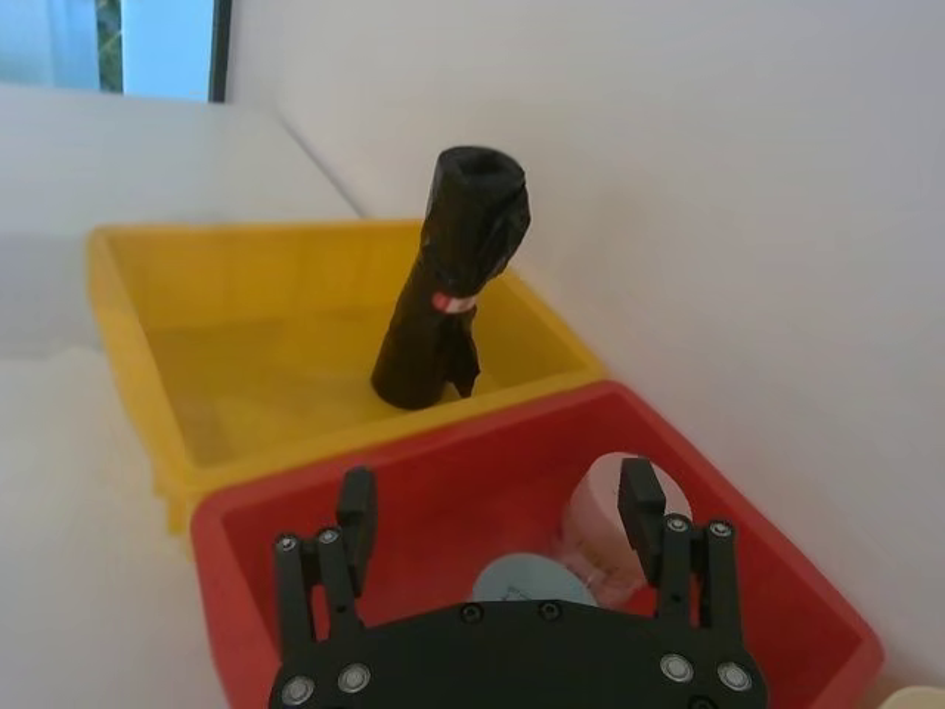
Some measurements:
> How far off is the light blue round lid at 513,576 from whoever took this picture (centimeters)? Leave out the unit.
19.9
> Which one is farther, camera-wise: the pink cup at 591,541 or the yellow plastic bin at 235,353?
yellow plastic bin
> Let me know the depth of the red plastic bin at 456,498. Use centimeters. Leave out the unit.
29.7
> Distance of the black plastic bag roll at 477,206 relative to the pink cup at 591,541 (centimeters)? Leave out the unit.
15.7
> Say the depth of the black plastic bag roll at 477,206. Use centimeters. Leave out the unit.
26.7
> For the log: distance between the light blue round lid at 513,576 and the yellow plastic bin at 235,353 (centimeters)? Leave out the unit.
23.3
